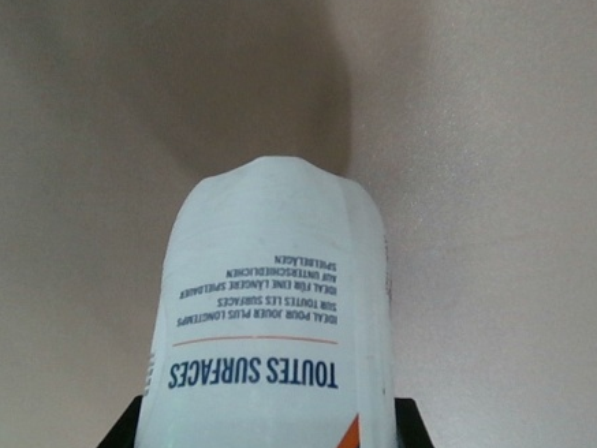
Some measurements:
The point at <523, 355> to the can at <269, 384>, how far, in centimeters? 20.2cm
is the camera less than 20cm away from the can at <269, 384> yep
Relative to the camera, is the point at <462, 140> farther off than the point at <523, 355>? nope
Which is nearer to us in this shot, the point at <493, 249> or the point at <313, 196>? the point at <313, 196>
